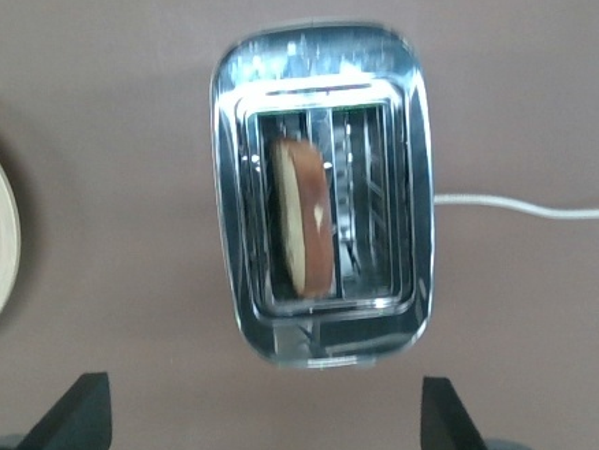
the surface at column 241, row 286 observed depth: 39.2 centimetres
d(the surface at column 108, row 402, the surface at column 447, row 357): 50.4 centimetres
the toaster located at column 317, row 71 depth: 35.5 centimetres
